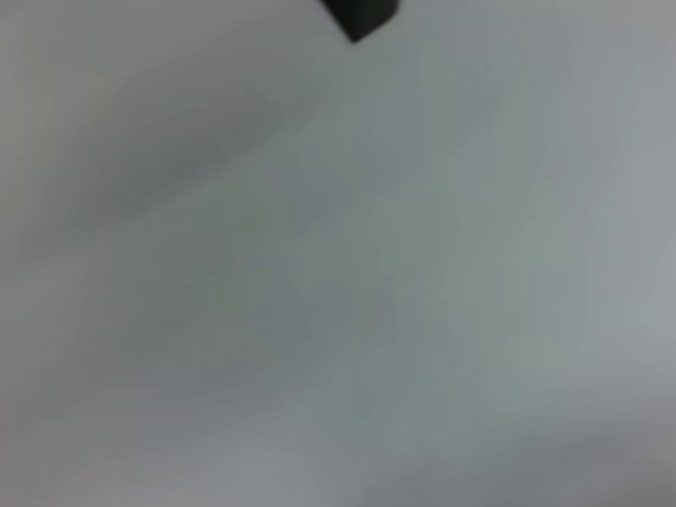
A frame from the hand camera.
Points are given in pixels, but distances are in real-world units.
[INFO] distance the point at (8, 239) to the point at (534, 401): 13.3 centimeters
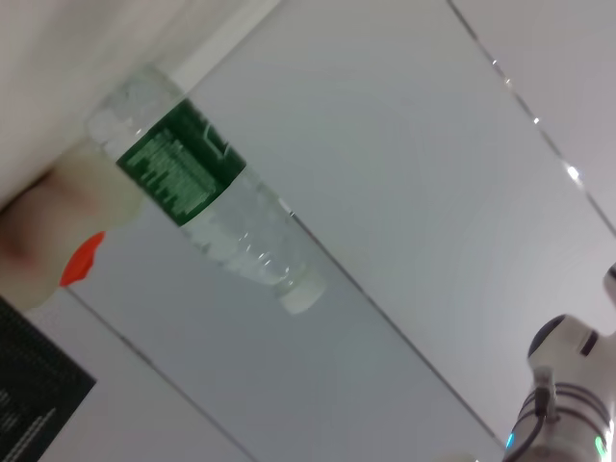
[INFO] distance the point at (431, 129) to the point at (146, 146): 61.5 centimeters
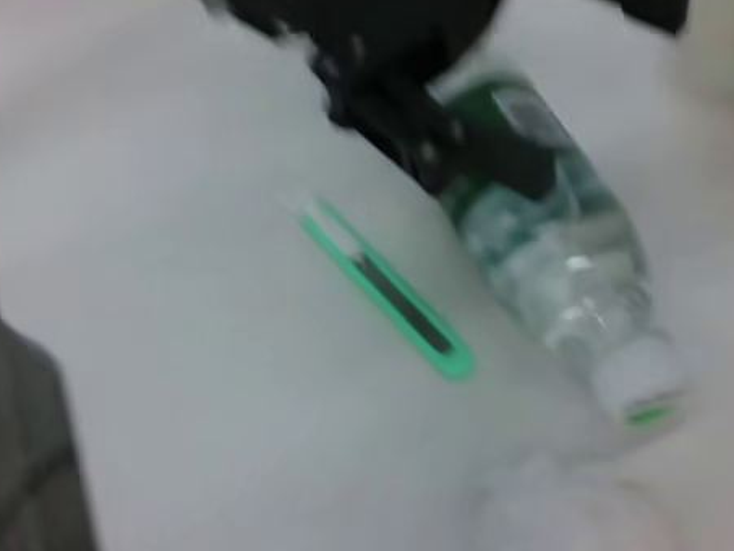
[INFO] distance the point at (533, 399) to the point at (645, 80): 17.2 centimeters
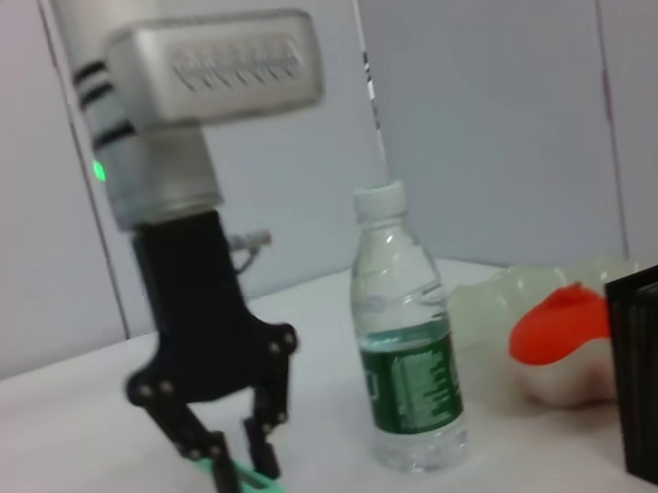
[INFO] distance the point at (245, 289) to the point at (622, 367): 64.8 centimeters
